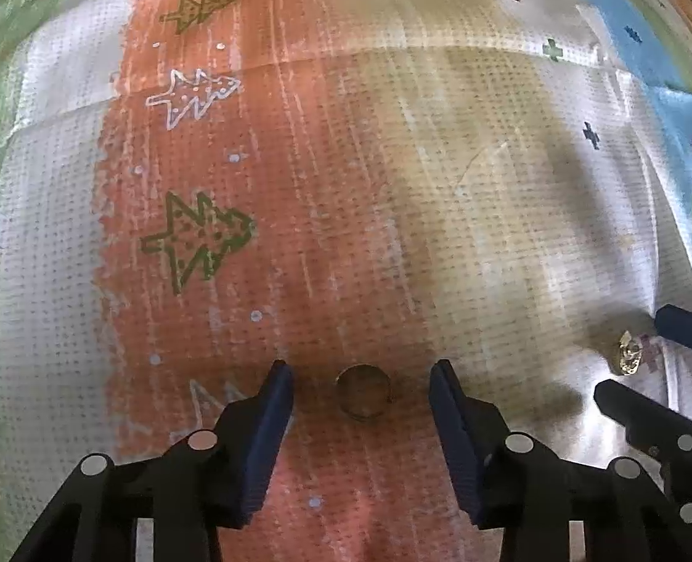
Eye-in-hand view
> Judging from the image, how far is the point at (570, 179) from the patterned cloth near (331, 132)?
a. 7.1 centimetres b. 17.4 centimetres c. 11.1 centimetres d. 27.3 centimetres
c
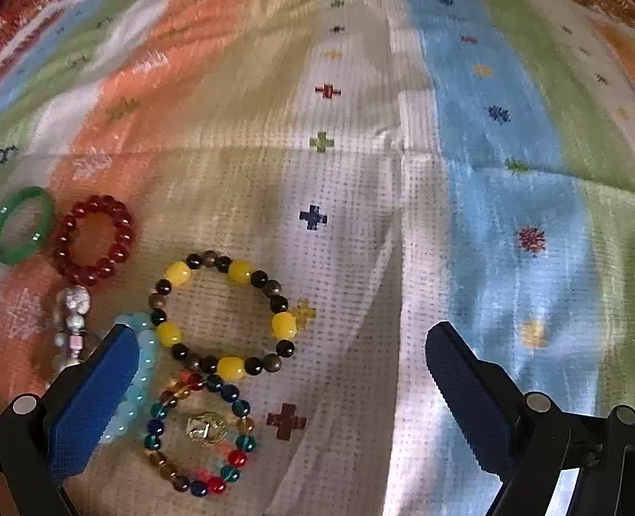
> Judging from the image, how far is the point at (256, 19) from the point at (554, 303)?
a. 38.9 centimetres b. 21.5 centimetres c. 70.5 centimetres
a
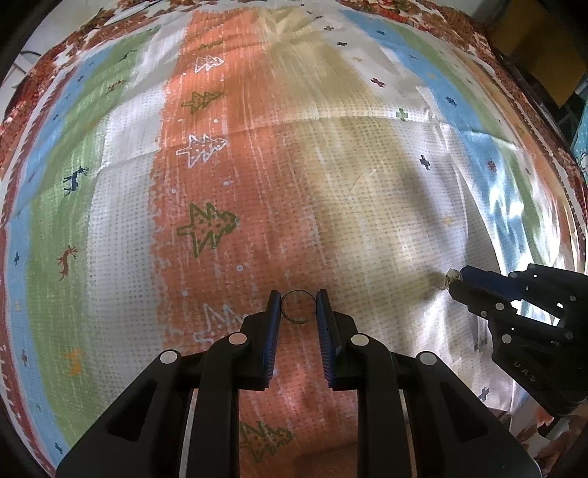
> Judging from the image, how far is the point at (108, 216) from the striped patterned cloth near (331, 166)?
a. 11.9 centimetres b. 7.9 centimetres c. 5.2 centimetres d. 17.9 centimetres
d
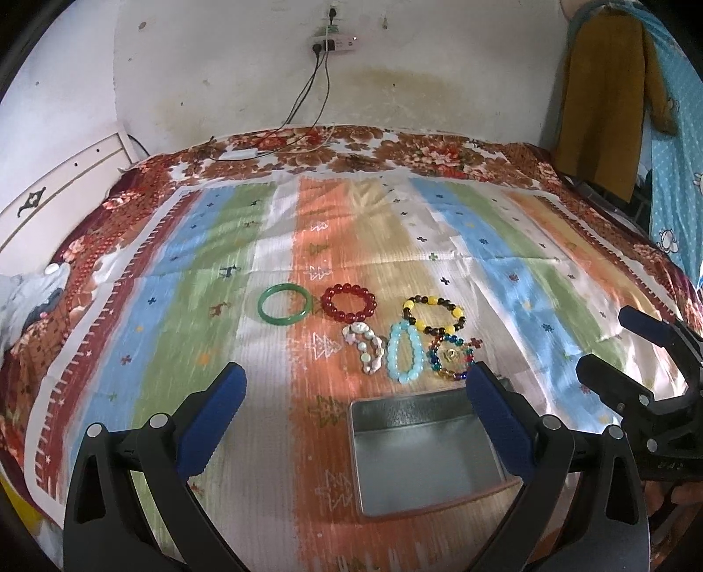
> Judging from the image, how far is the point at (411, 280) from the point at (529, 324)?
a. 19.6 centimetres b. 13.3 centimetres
a
